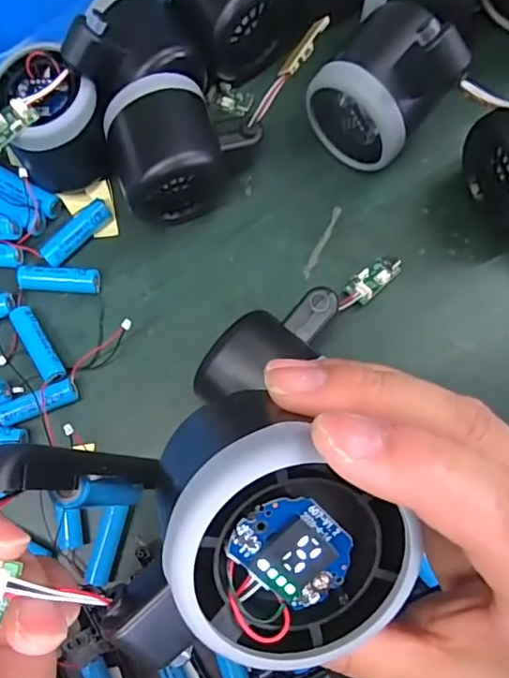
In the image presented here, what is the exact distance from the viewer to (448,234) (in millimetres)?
336

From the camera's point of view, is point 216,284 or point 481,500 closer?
point 481,500

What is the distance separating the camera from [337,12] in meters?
0.357

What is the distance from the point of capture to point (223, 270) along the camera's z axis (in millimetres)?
337

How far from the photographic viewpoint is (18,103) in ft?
0.961

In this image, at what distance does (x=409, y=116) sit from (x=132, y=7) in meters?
0.156

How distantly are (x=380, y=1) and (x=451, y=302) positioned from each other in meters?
0.158

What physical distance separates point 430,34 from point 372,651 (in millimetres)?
258

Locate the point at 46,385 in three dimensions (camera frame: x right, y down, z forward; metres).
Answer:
(-0.125, 0.028, 0.309)

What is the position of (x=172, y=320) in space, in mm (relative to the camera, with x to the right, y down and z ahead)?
(-51, -9, 329)

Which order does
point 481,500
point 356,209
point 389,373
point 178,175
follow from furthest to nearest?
point 356,209
point 178,175
point 389,373
point 481,500

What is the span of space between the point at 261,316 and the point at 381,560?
6.76 inches

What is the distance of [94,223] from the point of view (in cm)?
33.6

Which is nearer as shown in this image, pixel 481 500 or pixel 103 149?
pixel 481 500

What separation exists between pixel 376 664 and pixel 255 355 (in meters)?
0.162

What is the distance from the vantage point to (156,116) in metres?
0.313

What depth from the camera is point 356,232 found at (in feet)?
1.112

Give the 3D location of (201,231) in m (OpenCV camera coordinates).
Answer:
(-0.035, -0.062, 0.344)

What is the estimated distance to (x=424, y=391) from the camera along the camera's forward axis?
12.5 cm

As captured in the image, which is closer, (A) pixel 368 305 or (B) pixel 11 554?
(B) pixel 11 554

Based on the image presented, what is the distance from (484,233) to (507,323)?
52mm

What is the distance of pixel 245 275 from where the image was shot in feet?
1.103

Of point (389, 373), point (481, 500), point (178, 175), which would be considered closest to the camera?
point (481, 500)
